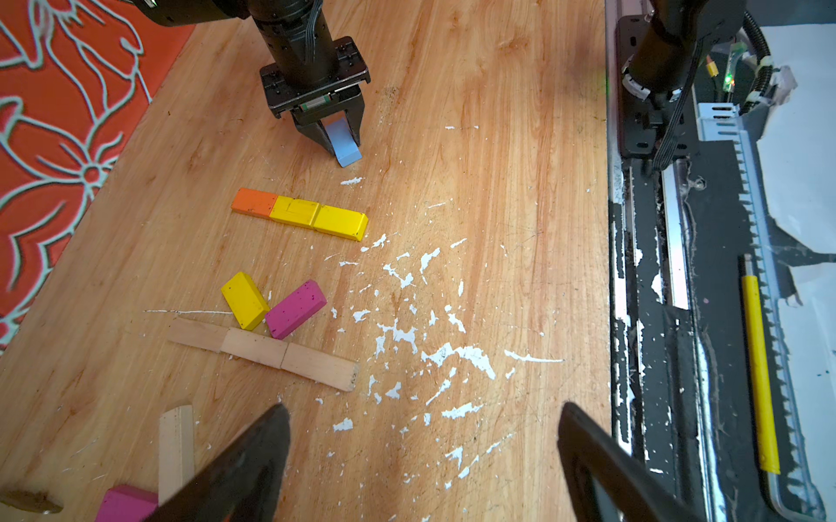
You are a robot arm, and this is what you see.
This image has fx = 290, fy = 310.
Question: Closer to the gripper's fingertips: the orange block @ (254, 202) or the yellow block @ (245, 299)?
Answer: yellow block

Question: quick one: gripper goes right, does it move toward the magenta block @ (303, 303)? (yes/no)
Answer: no

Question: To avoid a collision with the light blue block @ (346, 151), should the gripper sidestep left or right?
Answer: right

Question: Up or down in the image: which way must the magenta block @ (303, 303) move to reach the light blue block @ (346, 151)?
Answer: up

